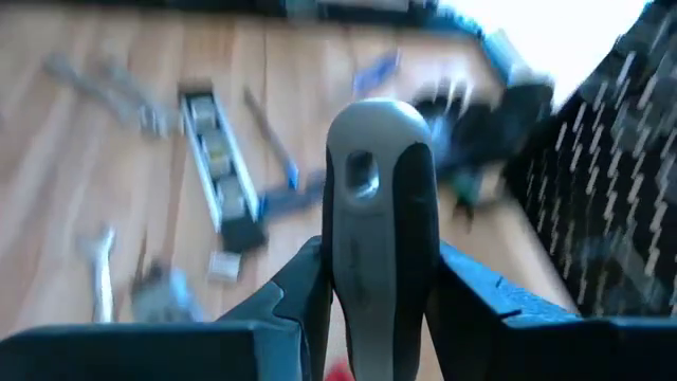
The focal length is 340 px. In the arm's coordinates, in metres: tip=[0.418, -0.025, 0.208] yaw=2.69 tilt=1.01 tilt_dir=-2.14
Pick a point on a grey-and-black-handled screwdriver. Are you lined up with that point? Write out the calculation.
Grey-and-black-handled screwdriver: at (382, 181)
Spot straight below the gripper: (378, 250)
Gap right in the picture ~ -0.008 m
Gap up in the picture ~ -0.002 m
Picture right, in the arm's axes = (cos(yaw), sin(yaw)) = (cos(2.69), sin(2.69)) = (-0.900, 0.436)
Picture up, in the arm's axes = (-sin(yaw), cos(yaw)) = (-0.436, -0.900)
Move = gap right * picture right + gap up * picture up = -0.008 * (-0.900, 0.436) + (-0.002) * (-0.436, -0.900) = (0.008, -0.002) m
New position = tip + move = (0.418, -0.025) + (0.008, -0.002) = (0.426, -0.027) m
Length of the move = sqrt(0.008**2 + (-0.002)**2) = 0.008 m
Lined up (within 0.02 m)? 0.008 < 0.02, so yes
